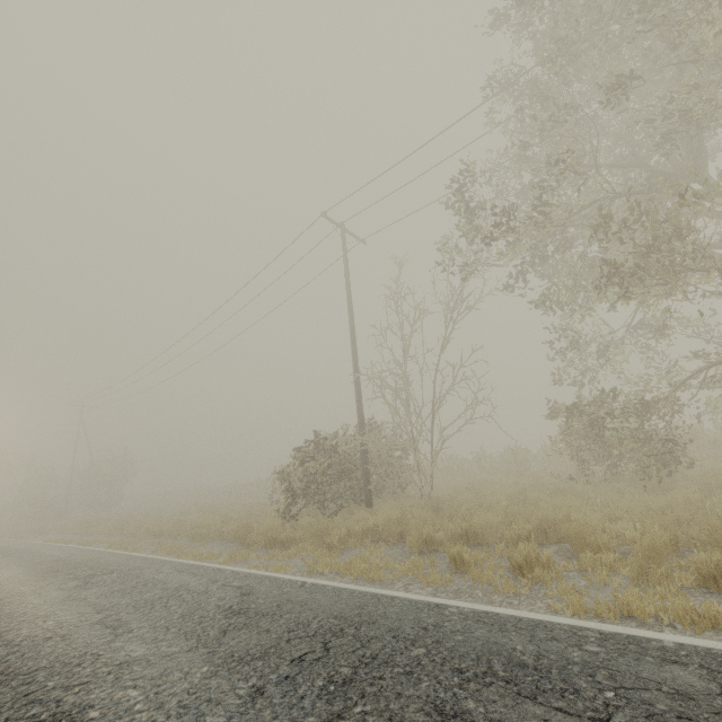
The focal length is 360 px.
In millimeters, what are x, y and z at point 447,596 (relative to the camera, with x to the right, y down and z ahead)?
(1127, 3072, 4715)

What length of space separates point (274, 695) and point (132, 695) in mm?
1262

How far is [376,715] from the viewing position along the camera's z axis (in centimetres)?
234

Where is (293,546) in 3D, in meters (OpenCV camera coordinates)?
(-1.60, 4.43, 8.61)

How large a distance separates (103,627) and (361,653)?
364cm

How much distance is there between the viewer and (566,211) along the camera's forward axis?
773 centimetres

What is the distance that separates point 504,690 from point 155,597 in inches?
216

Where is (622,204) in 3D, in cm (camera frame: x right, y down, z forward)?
(725, -434, 1002)

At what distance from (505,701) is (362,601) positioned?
2459 millimetres

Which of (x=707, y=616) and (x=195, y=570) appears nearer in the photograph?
(x=707, y=616)

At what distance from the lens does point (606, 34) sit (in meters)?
7.62

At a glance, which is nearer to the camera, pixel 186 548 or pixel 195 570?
pixel 195 570

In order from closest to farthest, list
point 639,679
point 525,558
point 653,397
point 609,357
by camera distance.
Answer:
point 639,679 < point 525,558 < point 653,397 < point 609,357

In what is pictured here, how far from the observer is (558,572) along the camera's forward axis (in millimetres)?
4852

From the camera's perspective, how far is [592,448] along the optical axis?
40.0ft

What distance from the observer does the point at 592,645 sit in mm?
2912

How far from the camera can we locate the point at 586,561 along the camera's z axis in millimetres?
5062

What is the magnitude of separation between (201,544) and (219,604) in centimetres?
728

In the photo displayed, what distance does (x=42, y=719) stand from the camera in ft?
9.09

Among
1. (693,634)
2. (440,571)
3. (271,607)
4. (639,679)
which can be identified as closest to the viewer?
(639,679)

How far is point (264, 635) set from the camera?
3777mm

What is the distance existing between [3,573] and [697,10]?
21185 mm

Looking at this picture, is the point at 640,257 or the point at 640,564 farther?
the point at 640,257
